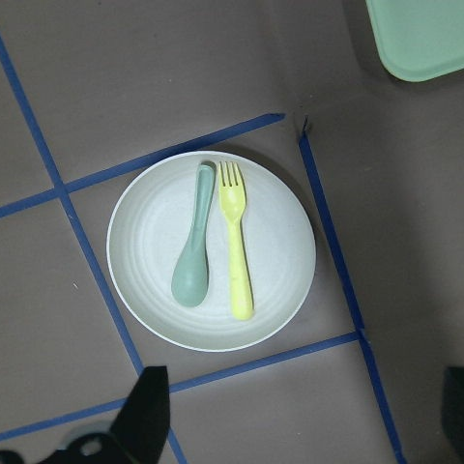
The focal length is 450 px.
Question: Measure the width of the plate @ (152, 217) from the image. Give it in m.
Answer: Roughly 0.206 meters.

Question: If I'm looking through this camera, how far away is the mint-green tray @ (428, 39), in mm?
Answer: Roughly 408 millimeters.

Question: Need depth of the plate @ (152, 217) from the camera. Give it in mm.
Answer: The depth is 456 millimeters.

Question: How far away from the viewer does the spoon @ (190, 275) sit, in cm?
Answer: Depth: 45.6 centimeters.

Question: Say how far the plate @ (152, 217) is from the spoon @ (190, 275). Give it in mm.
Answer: roughly 71 millimeters

